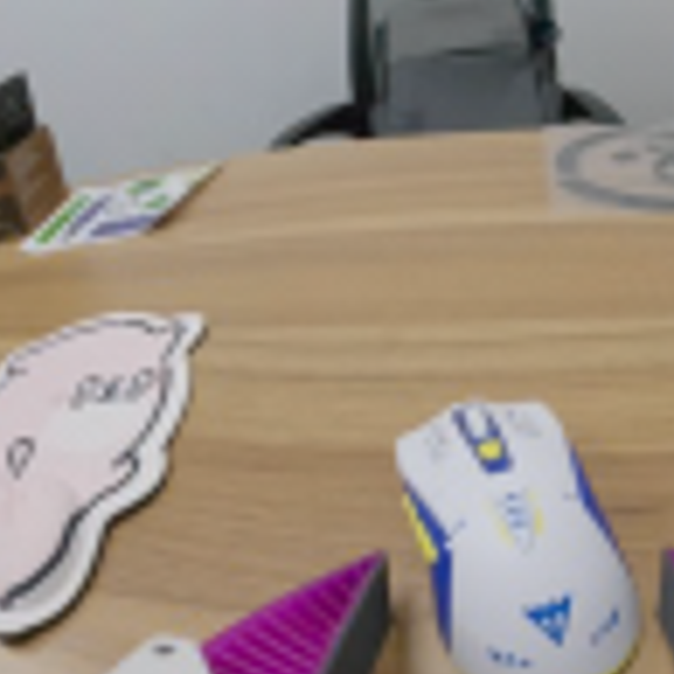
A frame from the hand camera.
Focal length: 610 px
Say the depth of point (364, 545). (in m)
0.220 m.
Determine the distance from point (587, 552) to point (177, 52). (in m)
1.866 m.
Give the 3D distance separating point (225, 3) and point (121, 128). (in m)
0.568 m.
